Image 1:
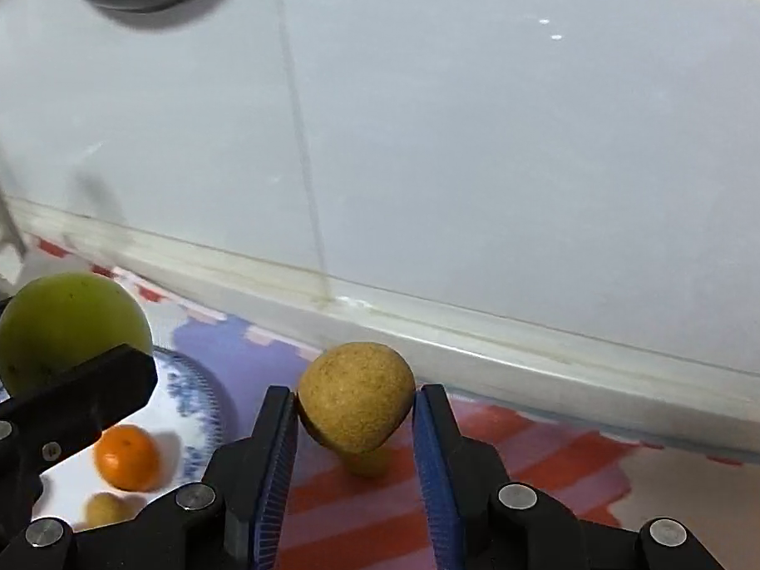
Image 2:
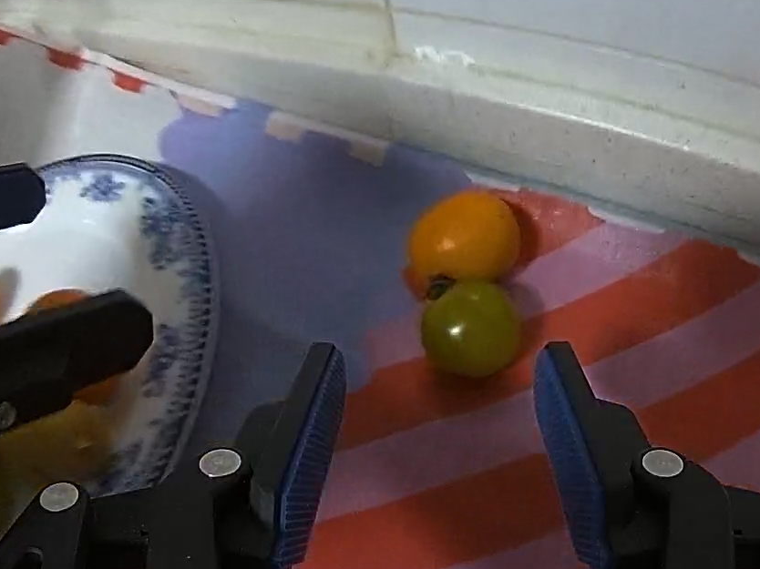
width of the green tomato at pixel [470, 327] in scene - 0.029 m
